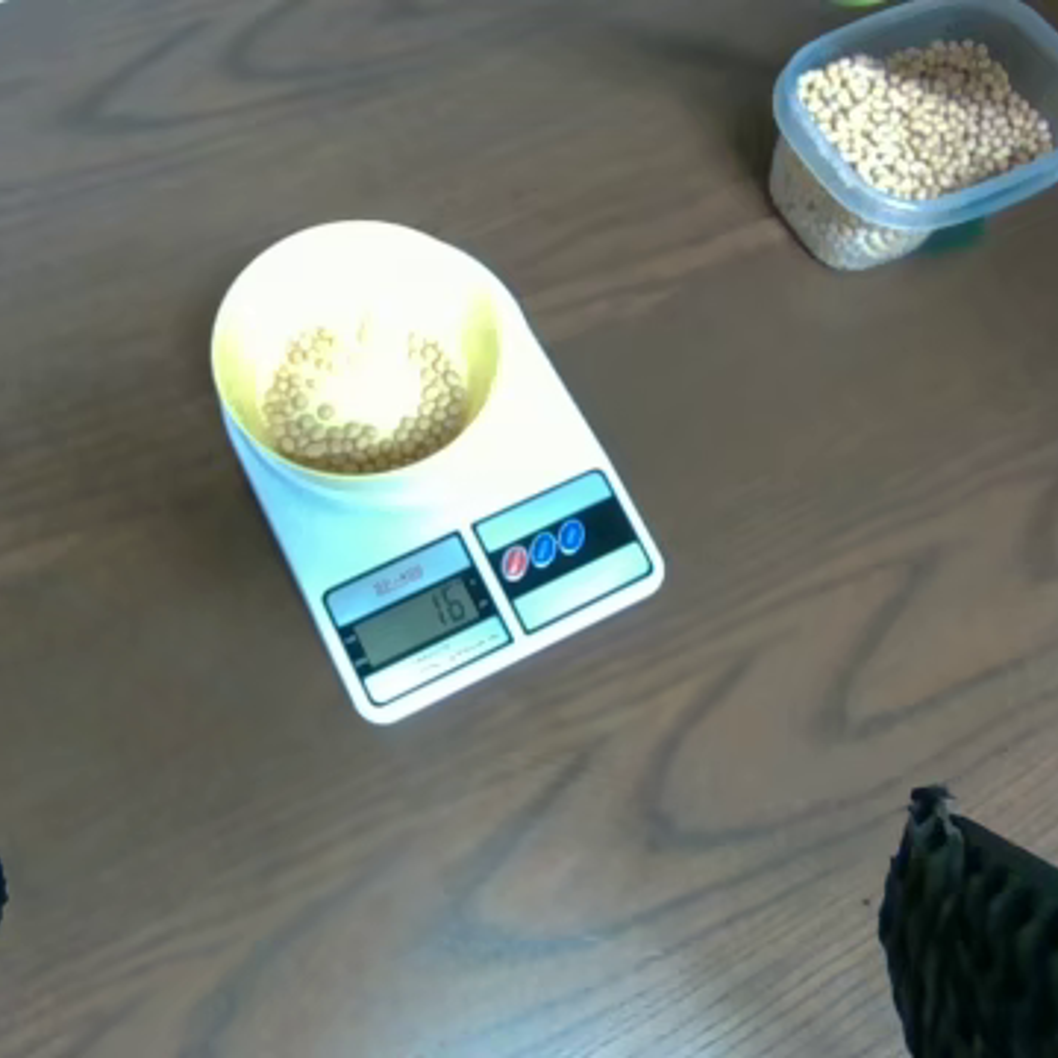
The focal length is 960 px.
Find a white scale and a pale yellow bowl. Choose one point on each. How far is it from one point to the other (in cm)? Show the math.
White scale: pixel (465, 556), depth ~ 42.4 cm
Pale yellow bowl: pixel (357, 274), depth ~ 42.3 cm
Offset across the image ~ 13.4 cm
Depth offset = 42.4 - 42.3 = 0.1 cm
Straight-line distance = sqrt(offset across the image**2 + depth offset**2) = sqrt(13.4**2 + 0.1**2) = 13.4 cm
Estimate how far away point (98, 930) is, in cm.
38.0
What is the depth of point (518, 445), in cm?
44.1
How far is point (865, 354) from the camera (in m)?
0.496
